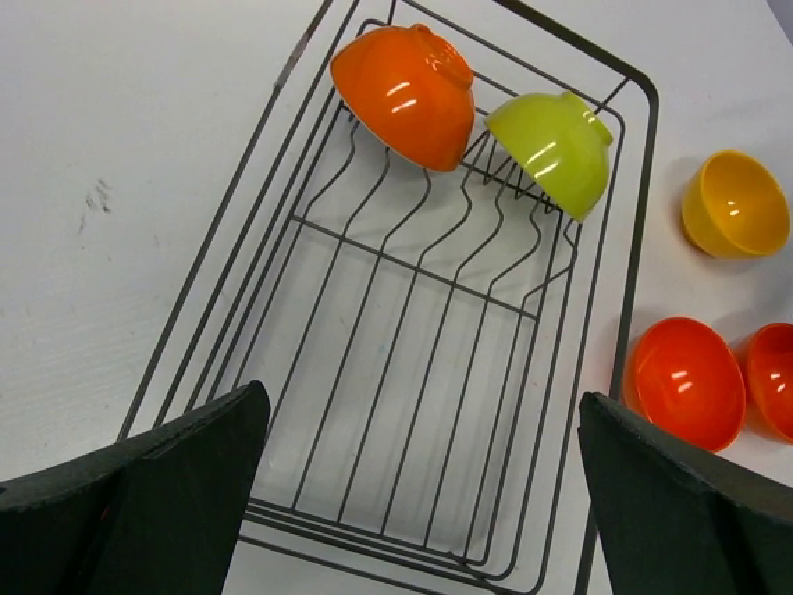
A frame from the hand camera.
How far is the lime green bowl at [553, 145] from me, looking through this camera, in inches?
Answer: 14.7 in
How wide is the orange-red bowl at [406, 95], so I know how far to open the claw, in inches?
Answer: 4.0 in
Wider than 1.5 in? I mean the lime green bowl at [553, 145]. Write 1 for yes and 0 for no.
Answer: 1
i need the depth for the orange-red bowl at [406, 95]
Answer in inches.
Answer: 13.9 in
